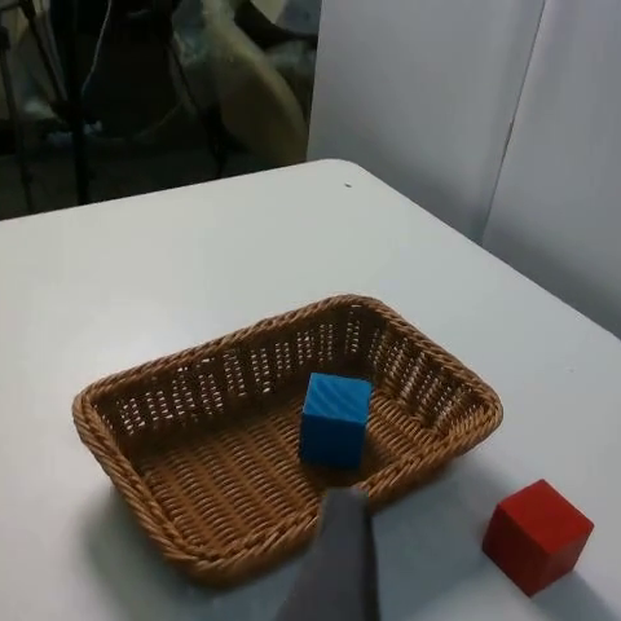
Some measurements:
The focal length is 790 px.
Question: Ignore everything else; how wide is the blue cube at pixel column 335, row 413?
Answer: It's about 5 cm across.

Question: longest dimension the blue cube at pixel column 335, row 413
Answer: Maybe 7 cm.

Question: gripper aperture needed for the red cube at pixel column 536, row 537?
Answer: Close to 7 cm.

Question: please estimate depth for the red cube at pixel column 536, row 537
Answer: Depth: 54 cm.

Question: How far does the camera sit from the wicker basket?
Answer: About 64 cm from the camera.

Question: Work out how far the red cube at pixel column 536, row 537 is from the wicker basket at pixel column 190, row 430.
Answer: It's about 27 cm.

